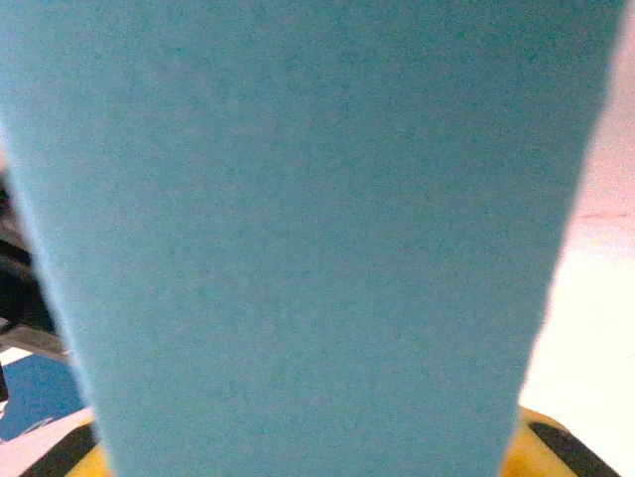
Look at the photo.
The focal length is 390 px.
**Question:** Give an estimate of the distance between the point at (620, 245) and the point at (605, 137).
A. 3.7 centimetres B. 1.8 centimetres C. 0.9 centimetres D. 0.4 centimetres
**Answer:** A

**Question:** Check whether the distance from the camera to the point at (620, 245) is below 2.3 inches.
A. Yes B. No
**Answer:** B

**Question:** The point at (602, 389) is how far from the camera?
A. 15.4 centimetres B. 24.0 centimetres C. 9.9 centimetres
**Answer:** A

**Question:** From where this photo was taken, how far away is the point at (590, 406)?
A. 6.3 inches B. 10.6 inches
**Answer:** A

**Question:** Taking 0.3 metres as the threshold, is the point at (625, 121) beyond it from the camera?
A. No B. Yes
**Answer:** A

